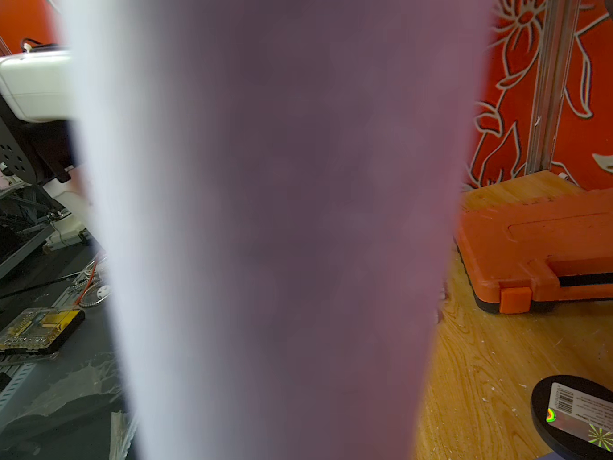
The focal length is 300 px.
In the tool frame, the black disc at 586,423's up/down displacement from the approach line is 7 in down.
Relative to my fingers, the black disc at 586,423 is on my right.
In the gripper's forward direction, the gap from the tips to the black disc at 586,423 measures 5 in.
